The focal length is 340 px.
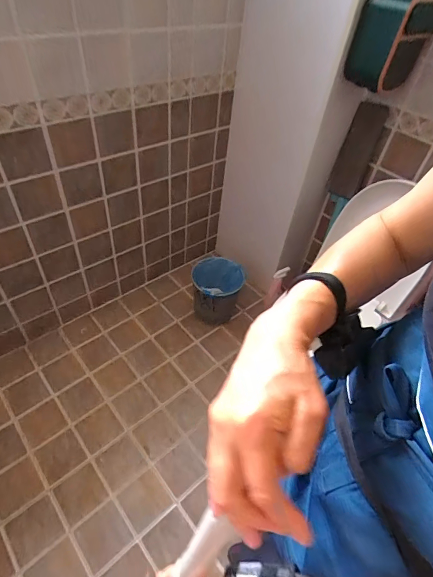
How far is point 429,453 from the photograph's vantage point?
270 mm

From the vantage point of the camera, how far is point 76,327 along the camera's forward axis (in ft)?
4.927

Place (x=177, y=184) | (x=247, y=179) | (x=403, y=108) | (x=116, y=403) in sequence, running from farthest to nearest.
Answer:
(x=247, y=179)
(x=177, y=184)
(x=116, y=403)
(x=403, y=108)

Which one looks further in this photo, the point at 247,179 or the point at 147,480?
the point at 247,179

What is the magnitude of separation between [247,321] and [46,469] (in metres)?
0.962

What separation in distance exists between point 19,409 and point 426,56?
1767 millimetres

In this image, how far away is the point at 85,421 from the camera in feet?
4.072

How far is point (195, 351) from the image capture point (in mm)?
1449

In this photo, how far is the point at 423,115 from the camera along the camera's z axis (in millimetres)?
1082

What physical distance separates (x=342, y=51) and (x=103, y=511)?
152.2cm

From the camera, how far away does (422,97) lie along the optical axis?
1.058 m

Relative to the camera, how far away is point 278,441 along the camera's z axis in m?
0.217

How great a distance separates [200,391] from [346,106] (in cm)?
117.6

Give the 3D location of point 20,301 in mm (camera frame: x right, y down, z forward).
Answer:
(-732, 47, 1275)

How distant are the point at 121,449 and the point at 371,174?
133.6cm

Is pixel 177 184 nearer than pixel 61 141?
No

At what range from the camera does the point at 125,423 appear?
1.272 meters

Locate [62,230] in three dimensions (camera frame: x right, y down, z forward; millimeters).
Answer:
(-543, -207, 1206)

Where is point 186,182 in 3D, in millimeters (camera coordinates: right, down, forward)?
(-132, -467, 1503)

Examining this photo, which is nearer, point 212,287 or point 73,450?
point 73,450

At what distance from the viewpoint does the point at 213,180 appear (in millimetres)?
1549

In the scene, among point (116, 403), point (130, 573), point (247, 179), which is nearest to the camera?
point (130, 573)

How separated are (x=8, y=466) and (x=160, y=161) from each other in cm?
120.5
